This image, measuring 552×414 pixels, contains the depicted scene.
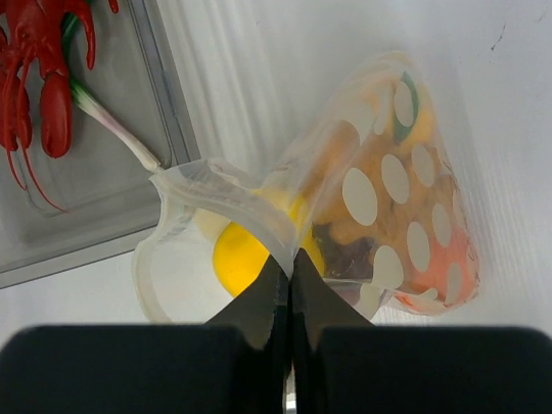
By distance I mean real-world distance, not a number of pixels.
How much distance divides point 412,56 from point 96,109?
1.034 feet

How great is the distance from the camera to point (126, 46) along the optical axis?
0.415m

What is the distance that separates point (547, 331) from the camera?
0.346m

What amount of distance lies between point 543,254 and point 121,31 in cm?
46.0

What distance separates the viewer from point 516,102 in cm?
33.8

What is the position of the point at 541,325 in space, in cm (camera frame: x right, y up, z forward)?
(23.9, -10.7, 34.7)

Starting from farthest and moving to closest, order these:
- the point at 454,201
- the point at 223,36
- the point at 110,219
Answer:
the point at 110,219
the point at 223,36
the point at 454,201

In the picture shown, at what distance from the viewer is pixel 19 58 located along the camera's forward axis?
0.402m

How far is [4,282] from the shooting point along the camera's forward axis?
37.9 cm

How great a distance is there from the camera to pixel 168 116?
0.412 m

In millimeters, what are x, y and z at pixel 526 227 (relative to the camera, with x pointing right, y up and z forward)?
(223, -18, 343)

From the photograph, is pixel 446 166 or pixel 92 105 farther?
pixel 92 105

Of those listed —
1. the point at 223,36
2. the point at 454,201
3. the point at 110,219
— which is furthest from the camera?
the point at 110,219

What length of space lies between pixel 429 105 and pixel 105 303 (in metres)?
0.393

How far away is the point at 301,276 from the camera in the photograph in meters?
0.112

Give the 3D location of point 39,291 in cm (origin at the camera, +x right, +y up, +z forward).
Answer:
(-27.1, -9.7, 46.8)

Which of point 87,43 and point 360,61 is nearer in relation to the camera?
point 360,61

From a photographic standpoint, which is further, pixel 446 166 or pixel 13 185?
pixel 13 185

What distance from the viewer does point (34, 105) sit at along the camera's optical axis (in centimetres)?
43.3

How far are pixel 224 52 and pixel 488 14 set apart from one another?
24.3 centimetres

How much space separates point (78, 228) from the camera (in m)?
0.448

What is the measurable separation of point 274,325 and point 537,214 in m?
0.349

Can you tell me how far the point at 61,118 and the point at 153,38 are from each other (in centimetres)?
12.3
